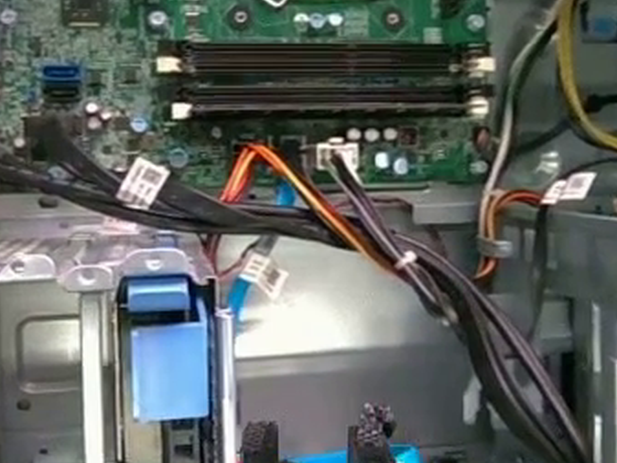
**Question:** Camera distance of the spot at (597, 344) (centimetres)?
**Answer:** 29.1 cm.

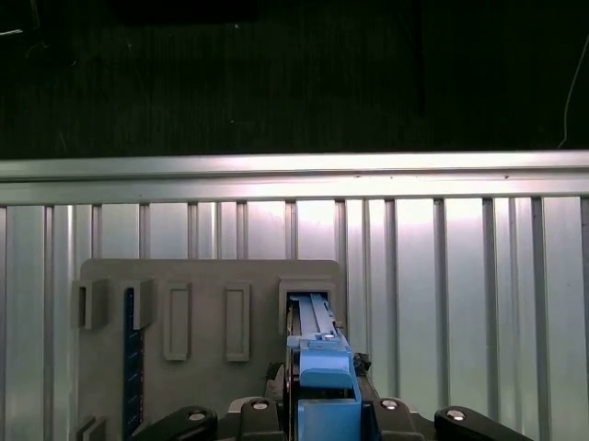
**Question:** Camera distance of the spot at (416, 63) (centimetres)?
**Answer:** 111.8 cm.

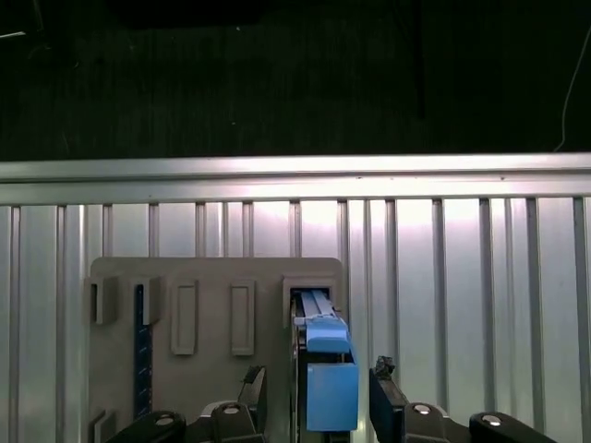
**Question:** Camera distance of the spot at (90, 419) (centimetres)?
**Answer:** 29.0 cm.

